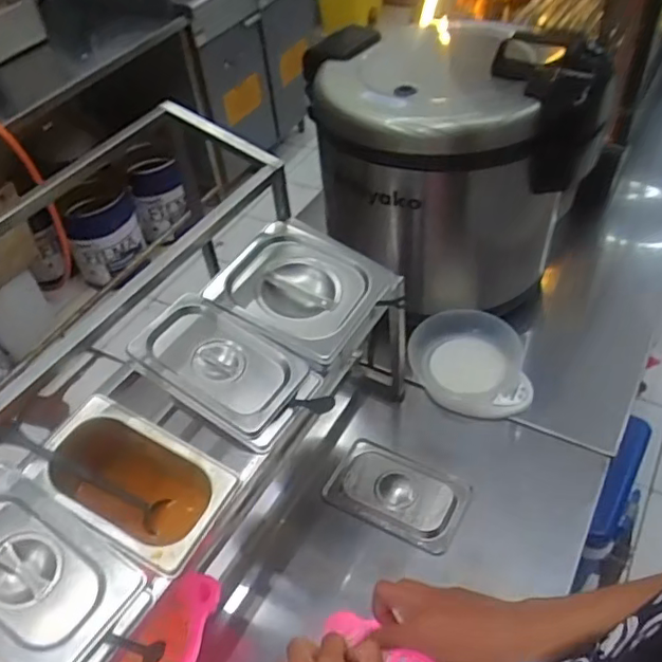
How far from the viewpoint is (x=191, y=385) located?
64.4 cm

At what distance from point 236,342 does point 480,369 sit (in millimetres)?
389

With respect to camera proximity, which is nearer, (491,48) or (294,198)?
(491,48)

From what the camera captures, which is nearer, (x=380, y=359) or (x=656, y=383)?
(x=380, y=359)

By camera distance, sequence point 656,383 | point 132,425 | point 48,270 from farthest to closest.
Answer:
point 48,270 → point 656,383 → point 132,425

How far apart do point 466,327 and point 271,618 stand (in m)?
0.524

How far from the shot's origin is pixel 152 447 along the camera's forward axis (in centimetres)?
61.8

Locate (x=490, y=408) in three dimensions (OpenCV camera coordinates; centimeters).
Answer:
(22.4, 10.9, 89.0)

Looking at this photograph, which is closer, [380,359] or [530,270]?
[380,359]

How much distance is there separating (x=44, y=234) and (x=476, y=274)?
189.9 centimetres

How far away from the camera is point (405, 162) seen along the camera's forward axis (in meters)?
0.800

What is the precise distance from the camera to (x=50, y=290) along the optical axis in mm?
2415

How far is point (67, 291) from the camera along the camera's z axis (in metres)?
2.464

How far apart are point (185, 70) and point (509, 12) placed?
1.520 m

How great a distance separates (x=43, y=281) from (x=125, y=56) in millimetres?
913

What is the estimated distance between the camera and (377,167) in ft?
2.678

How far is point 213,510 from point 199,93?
2.358m

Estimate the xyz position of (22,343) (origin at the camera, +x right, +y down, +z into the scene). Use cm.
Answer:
(-108.6, 4.3, 223.1)

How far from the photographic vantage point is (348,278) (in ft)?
2.462

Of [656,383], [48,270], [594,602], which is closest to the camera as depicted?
[594,602]

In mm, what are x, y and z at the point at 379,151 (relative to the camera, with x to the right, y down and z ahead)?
(61, -229, 807)

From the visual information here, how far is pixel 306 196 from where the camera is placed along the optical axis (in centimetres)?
283.1

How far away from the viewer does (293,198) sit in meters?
2.838
